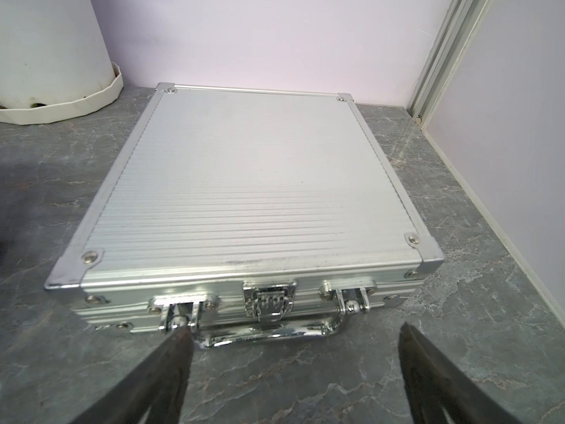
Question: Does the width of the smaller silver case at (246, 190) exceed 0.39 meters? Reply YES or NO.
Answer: NO.

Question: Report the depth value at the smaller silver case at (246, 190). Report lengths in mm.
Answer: 161 millimeters.

